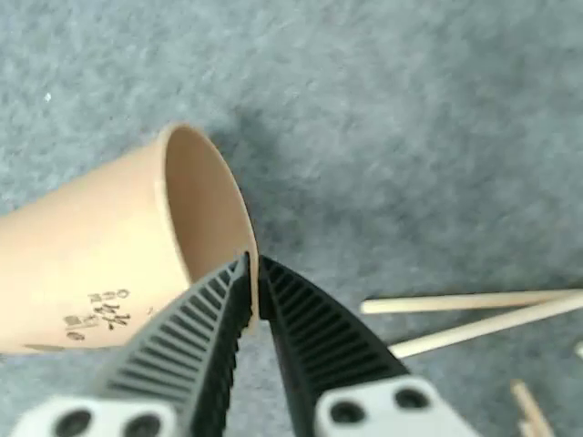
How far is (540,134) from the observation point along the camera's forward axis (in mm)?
169

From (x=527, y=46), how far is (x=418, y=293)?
110mm

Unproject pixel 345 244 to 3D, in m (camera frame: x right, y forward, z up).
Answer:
(0.023, 0.175, -0.010)

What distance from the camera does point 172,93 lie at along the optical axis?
0.17 m

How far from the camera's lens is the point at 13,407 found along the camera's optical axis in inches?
7.59

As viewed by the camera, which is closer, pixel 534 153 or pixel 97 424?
pixel 97 424

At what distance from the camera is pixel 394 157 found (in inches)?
6.74

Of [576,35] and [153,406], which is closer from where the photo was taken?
[153,406]

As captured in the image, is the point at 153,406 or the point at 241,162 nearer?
the point at 153,406

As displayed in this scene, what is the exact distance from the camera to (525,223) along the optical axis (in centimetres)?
17.3

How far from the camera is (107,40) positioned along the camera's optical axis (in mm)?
174

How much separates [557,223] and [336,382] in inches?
5.46

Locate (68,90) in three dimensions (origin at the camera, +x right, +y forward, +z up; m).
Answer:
(-0.095, 0.177, 0.056)

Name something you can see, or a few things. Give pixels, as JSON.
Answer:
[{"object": "brown paper cup", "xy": [101, 247]}]

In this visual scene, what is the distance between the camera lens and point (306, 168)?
0.17 meters

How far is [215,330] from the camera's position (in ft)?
0.32

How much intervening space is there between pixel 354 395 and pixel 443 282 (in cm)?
11.5

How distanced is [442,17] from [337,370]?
146mm
